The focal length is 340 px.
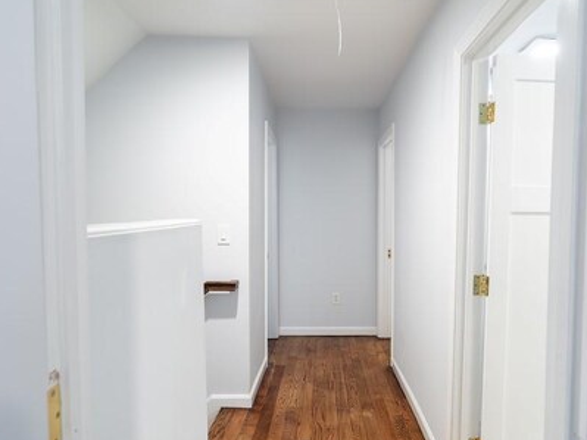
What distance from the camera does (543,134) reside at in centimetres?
139

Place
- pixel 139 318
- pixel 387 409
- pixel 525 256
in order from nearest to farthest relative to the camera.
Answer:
pixel 139 318 → pixel 525 256 → pixel 387 409

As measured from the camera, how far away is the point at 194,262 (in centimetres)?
143

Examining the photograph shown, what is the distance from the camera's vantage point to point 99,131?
241cm

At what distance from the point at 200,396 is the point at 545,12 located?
99.9 inches

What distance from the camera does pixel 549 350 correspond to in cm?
53

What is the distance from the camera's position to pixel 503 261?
143 centimetres

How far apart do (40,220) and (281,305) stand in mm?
3390

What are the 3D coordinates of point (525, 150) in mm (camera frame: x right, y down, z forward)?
(1043, -310, 1393)

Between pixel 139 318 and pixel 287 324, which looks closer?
pixel 139 318

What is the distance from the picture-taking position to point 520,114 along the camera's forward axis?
138cm

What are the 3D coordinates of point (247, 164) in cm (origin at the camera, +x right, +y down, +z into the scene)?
(-28, -38, 233)

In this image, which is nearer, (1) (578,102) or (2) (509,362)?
(1) (578,102)

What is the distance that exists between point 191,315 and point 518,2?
1604 mm

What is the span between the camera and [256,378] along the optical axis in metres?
2.64

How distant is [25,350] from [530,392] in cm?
184

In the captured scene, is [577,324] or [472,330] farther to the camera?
[472,330]

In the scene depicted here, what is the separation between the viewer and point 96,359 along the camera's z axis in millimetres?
880

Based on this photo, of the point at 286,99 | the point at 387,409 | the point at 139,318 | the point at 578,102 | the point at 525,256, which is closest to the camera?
the point at 578,102

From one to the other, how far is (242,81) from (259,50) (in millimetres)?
309

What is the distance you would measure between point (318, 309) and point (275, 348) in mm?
584

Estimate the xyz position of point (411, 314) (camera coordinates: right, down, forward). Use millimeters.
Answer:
(818, 634, 2272)

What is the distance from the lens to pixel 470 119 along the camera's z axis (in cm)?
142
